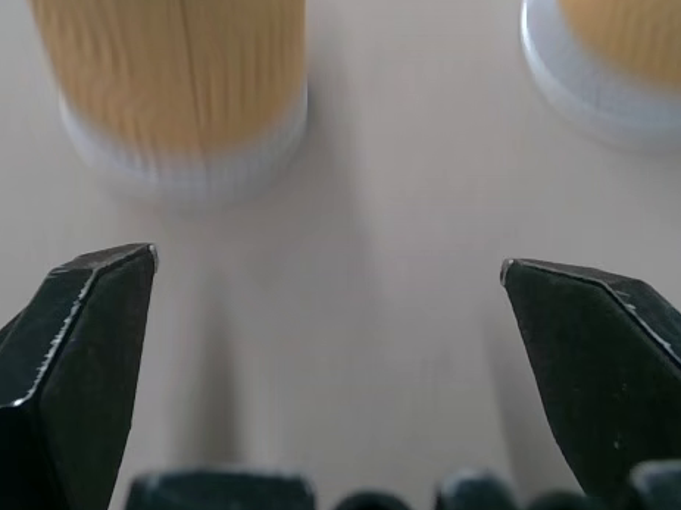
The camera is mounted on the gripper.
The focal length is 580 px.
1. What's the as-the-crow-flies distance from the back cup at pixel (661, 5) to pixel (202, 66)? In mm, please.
123 mm
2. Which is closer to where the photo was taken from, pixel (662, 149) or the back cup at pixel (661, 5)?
the back cup at pixel (661, 5)
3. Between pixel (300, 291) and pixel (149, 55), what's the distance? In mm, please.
70 mm
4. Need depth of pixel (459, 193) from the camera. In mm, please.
177 mm
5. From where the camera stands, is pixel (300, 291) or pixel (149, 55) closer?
pixel (149, 55)
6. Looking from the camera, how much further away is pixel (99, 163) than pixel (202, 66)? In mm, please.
36 mm
